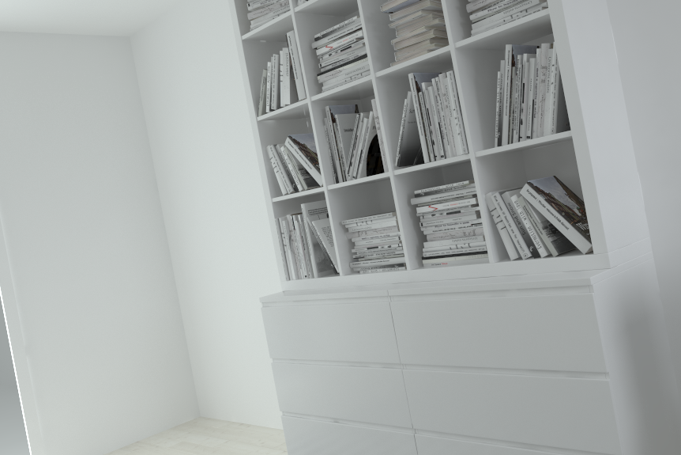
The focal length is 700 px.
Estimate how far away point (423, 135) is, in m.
2.596
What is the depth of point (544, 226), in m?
2.262
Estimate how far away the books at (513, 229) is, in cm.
239.2
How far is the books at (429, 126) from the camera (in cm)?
257.7
